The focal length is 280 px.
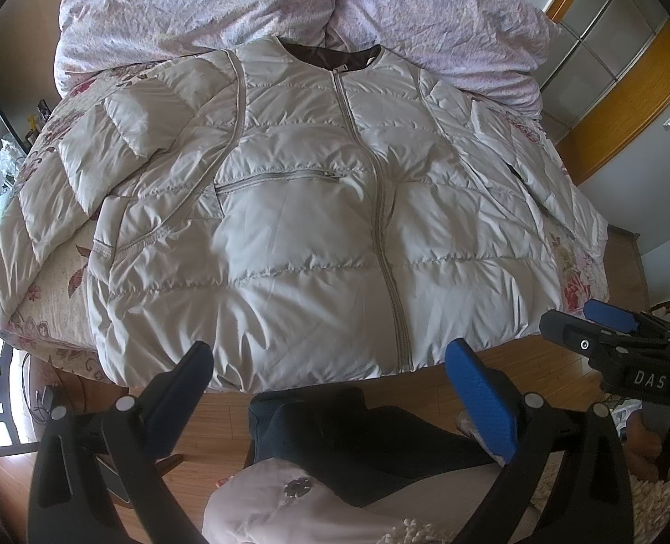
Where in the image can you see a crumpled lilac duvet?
(223, 9)

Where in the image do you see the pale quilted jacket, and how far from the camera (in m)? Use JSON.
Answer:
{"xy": [314, 223], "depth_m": 0.235}

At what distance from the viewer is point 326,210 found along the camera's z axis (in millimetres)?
243

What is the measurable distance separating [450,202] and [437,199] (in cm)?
1.8

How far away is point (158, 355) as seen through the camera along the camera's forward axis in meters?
0.177

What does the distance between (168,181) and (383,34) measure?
1.592 feet

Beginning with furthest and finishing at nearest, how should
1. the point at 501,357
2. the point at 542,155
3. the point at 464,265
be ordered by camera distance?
the point at 501,357 → the point at 542,155 → the point at 464,265

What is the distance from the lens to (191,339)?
18.6cm

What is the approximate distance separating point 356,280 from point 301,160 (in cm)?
12.9

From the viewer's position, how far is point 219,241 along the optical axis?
0.236 m

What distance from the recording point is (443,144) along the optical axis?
34.2 cm

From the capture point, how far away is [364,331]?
0.215m

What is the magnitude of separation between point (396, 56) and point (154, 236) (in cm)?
51.9

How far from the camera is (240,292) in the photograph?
22.2cm

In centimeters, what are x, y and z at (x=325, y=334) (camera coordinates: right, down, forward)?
(-0.7, 4.6, 20.3)

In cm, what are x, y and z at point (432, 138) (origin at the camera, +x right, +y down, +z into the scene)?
(13.6, -18.5, 33.9)

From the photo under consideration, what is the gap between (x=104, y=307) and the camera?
0.185m

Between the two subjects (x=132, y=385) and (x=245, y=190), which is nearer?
(x=132, y=385)

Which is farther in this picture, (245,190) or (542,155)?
(542,155)
